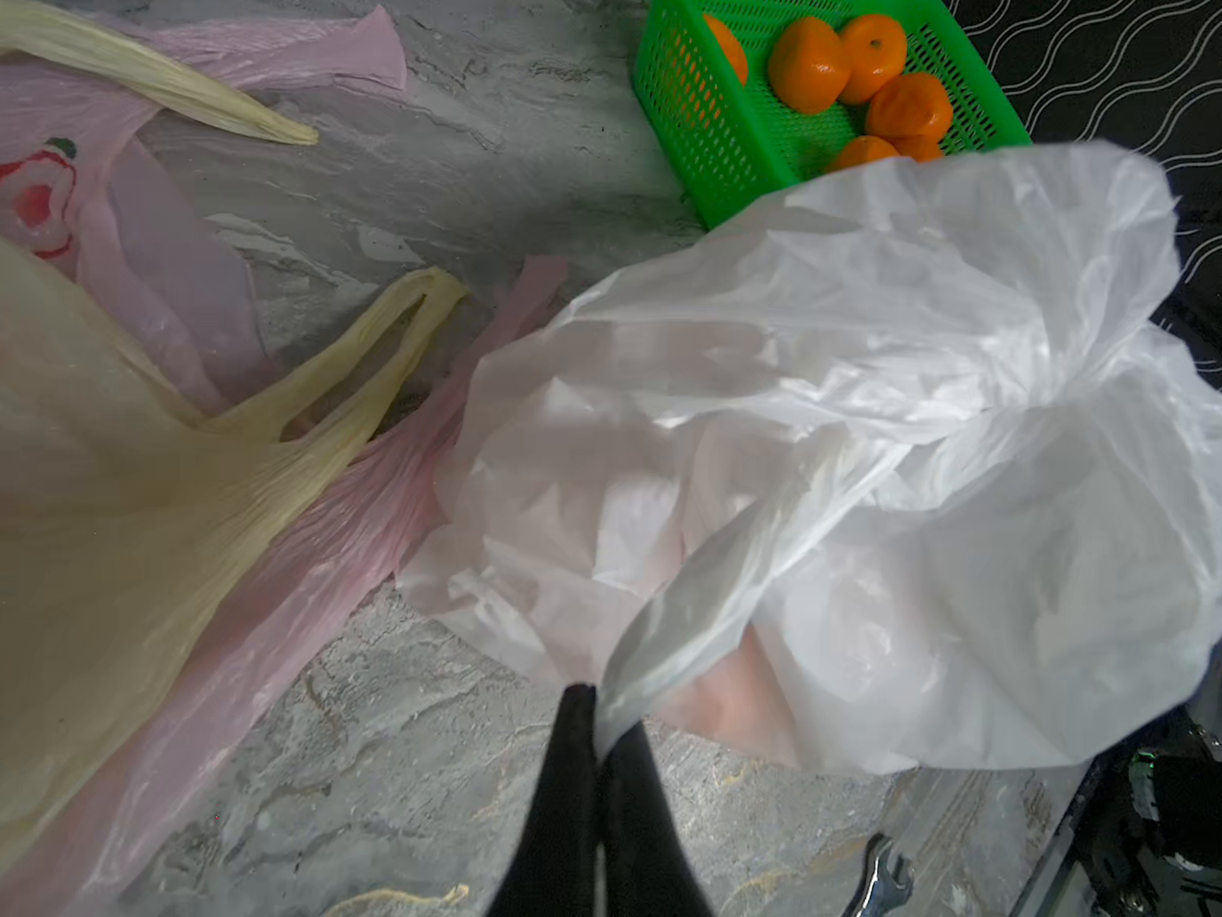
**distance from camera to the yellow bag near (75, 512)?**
Roughly 17.2 cm.

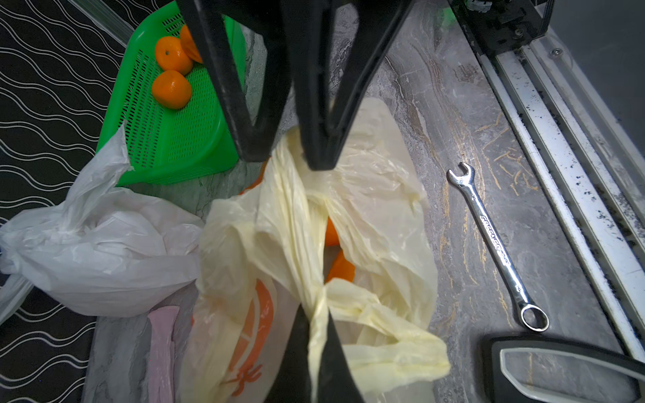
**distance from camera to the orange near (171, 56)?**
Roughly 49.5 cm.

